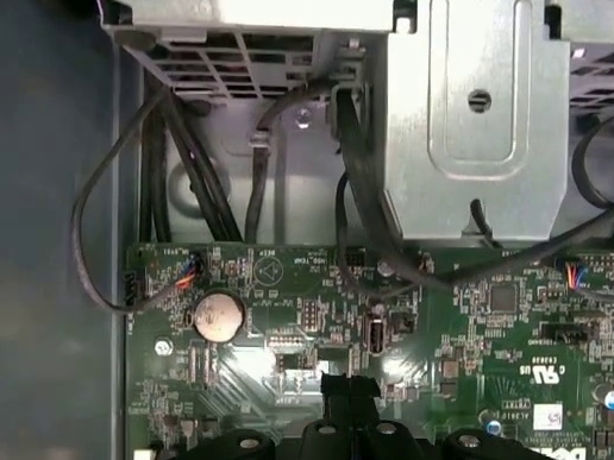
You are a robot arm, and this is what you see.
What's the distance to the round coin battery near (218, 314) from the camera position (cm)? Tell me briefly.
Looks like 19.9 cm.

Compared with the point at (22, 30), is the point at (564, 377) closer to the camera? Yes or no?
no

What is the depth value of the point at (595, 239) (cm)? Tell me briefly.
The camera is 21.4 cm from the point at (595, 239).

How far into the scene is the point at (499, 380), counting from the camera (cm)? Tell me briefly.
The point at (499, 380) sits about 20.9 cm away.

So how far away from us is the point at (365, 245) in this picture (cm)? Tell me briefly.
It's about 20.6 cm away.

